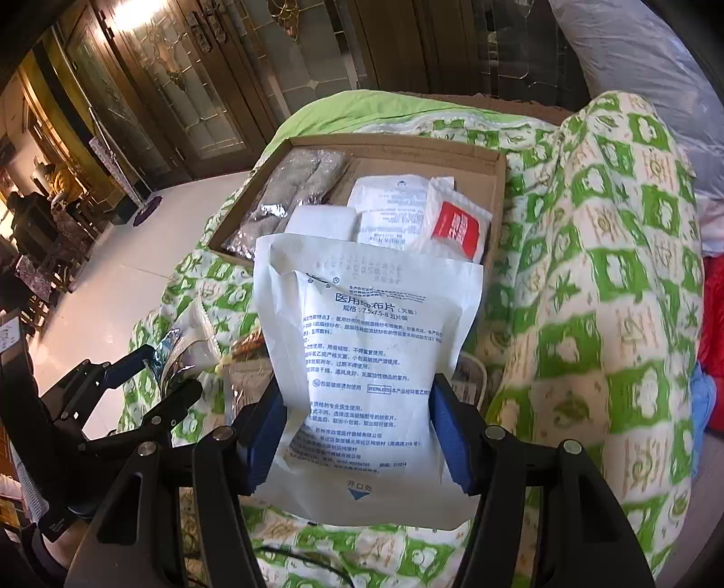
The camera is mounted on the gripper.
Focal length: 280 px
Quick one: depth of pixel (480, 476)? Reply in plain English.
The depth is 2.4 inches.
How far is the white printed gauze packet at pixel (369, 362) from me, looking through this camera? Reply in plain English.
Close to 4.0 inches.
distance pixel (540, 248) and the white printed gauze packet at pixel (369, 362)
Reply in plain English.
Around 7.9 inches, point to point.
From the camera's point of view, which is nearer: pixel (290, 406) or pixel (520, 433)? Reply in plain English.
Closer: pixel (290, 406)
